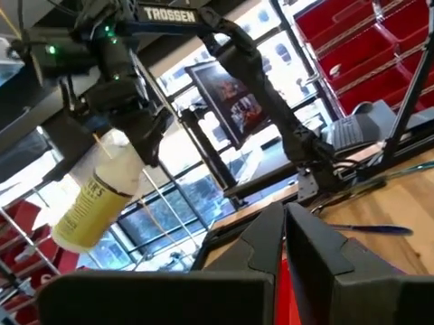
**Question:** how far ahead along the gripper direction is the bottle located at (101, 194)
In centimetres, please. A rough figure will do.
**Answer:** ~29 cm.

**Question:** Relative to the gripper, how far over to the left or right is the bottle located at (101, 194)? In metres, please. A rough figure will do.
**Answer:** Left by 0.24 m.

